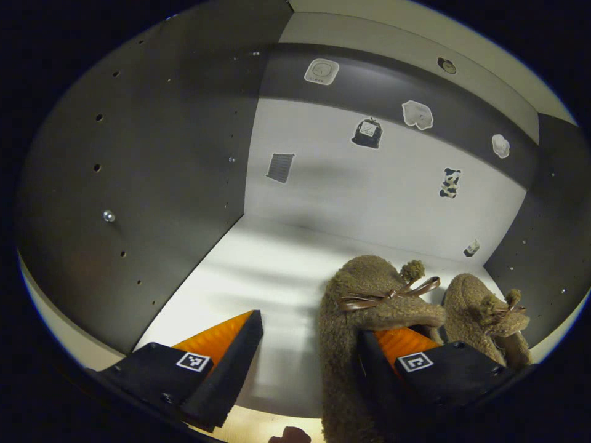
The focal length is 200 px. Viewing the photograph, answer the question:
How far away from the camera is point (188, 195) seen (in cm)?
14.3

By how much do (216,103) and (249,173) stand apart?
0.509ft

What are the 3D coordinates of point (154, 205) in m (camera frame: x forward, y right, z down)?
(0.102, -0.090, -0.012)

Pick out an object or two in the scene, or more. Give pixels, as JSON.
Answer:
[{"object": "fuzzy brown shoe", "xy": [373, 308]}, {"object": "white shelf", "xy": [258, 271]}]

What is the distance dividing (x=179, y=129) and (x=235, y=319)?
0.151 m

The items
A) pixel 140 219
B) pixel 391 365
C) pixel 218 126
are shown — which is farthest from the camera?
pixel 218 126

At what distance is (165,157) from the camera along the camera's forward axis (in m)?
0.101

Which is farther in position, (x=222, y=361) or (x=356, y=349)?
(x=356, y=349)

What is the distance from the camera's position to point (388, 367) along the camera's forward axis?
5.8 centimetres

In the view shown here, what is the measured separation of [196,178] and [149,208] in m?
0.060

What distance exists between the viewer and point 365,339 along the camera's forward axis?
0.089 metres

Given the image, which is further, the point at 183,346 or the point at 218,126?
the point at 218,126

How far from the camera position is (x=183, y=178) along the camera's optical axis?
130 mm

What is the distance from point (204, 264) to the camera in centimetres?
18.3

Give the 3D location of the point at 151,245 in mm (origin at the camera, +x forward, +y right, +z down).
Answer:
(104, -95, 17)

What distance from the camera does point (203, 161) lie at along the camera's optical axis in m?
0.152

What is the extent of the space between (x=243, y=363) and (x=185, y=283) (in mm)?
105

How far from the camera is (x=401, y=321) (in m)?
0.090
